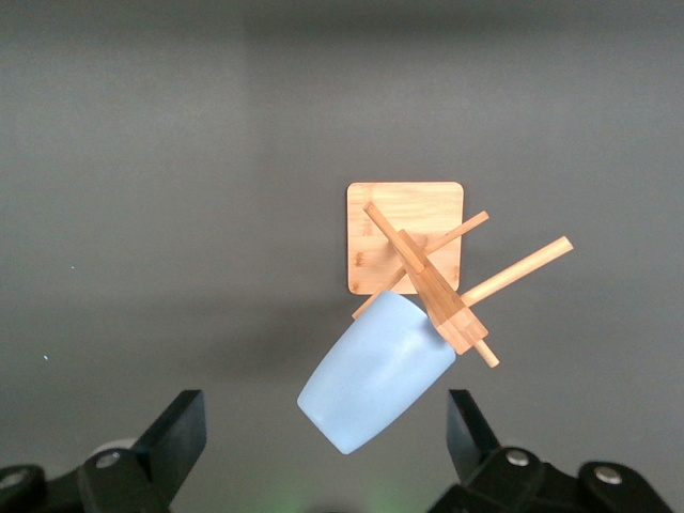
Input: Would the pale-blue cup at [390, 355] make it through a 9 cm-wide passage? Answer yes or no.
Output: Yes
